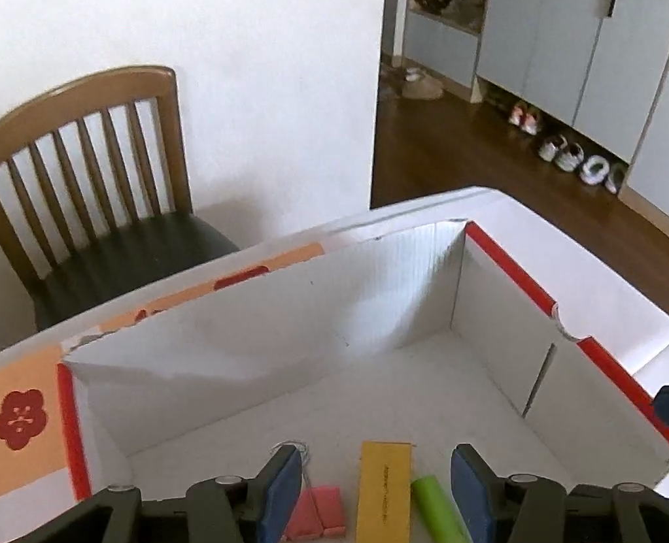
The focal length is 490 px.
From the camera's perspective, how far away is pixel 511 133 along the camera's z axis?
2322 mm

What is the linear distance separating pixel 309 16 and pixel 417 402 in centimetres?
95.0

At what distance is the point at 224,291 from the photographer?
0.28 meters

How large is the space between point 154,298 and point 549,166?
6.871ft

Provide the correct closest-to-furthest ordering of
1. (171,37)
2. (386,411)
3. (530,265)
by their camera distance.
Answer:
(386,411) → (530,265) → (171,37)

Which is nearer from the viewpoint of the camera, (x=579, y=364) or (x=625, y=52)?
(x=579, y=364)

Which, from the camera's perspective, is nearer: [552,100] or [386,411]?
[386,411]

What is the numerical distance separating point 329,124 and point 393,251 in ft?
3.25

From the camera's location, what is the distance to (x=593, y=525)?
7.8 cm

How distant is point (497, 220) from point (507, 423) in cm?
25.1

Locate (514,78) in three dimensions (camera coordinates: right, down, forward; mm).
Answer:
(865, -989, 2203)

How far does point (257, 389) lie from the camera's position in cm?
33.5

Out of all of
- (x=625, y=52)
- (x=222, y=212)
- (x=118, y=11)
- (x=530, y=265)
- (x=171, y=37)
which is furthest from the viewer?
(x=625, y=52)

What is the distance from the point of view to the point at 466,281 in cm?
35.2

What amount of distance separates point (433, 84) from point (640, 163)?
1224 mm

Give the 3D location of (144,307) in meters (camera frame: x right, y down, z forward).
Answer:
(-0.171, 0.028, 0.419)

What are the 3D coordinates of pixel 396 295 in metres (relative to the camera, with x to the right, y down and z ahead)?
(0.044, 0.016, 0.347)

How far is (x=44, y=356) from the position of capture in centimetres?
37.4

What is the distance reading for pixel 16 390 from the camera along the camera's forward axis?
1.139 feet

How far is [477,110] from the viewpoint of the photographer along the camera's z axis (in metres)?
2.49

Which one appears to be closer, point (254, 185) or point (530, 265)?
point (530, 265)

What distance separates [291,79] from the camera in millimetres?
1094

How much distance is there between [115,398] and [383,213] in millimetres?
338
